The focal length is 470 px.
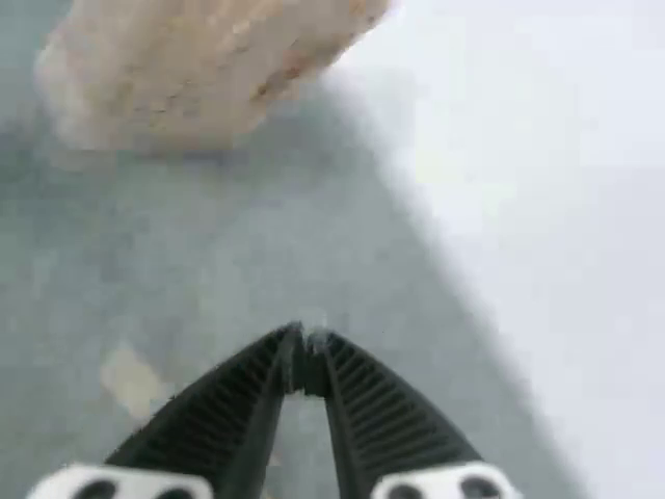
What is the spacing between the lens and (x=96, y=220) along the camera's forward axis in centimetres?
26.9

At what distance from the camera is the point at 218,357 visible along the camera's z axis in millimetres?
283

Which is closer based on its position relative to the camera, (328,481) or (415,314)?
(328,481)

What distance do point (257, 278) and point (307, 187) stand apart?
0.360ft

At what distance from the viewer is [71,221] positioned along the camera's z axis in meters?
0.260

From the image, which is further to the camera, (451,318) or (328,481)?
(451,318)

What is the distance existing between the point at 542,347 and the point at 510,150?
0.654ft

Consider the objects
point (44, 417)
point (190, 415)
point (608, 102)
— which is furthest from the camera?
point (608, 102)

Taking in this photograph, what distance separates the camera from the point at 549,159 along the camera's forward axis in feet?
1.425

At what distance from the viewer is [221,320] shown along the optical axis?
295 mm

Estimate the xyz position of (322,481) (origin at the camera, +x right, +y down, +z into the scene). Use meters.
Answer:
(-0.004, 0.148, 0.297)

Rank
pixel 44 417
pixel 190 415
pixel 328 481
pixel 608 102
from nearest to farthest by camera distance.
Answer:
pixel 190 415
pixel 44 417
pixel 328 481
pixel 608 102

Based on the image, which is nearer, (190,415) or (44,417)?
(190,415)

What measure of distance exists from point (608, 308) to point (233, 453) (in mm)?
455

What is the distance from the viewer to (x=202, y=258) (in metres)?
0.304

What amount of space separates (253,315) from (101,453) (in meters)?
0.116

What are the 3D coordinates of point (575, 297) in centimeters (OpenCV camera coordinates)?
(23.6, 5.0, 45.4)

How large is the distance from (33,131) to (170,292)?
4.61 inches

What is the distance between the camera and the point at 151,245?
11.22 inches

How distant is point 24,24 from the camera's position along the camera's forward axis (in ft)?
0.940

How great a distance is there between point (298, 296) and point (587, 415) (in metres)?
0.333

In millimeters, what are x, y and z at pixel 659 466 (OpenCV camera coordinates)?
(323, 215, 455)

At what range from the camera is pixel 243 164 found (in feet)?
1.190
